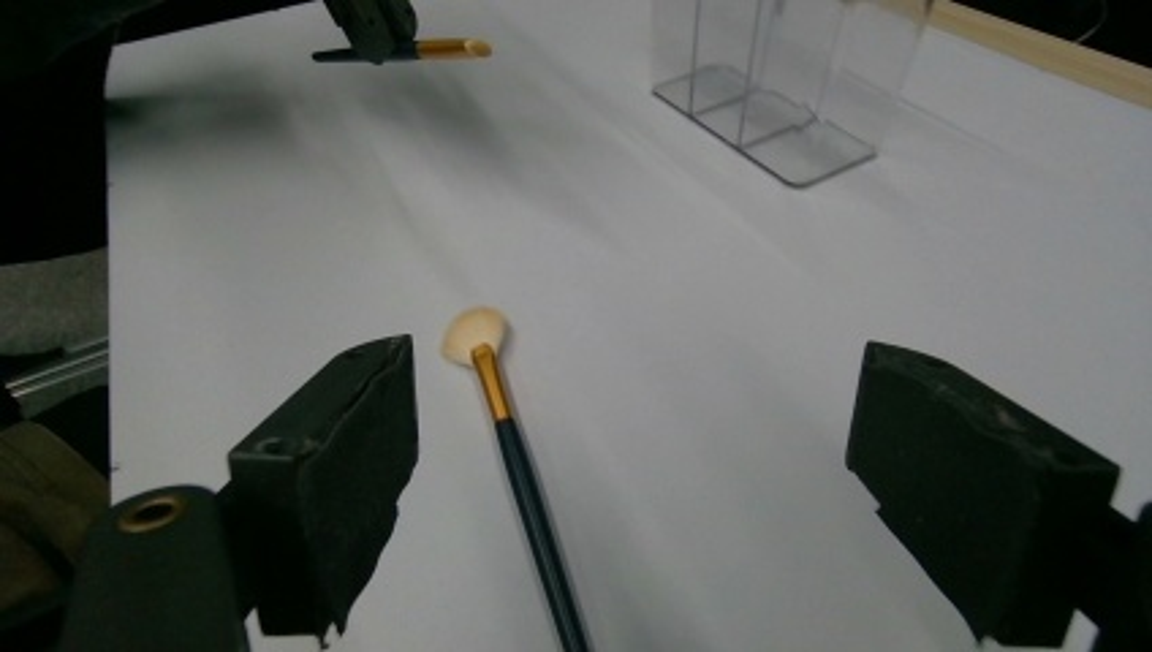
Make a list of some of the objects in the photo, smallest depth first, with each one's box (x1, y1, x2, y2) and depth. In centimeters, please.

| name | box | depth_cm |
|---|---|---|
| fan makeup brush | [443, 307, 590, 652] | 22.4 |
| clear plastic organizer | [652, 0, 932, 187] | 24.7 |

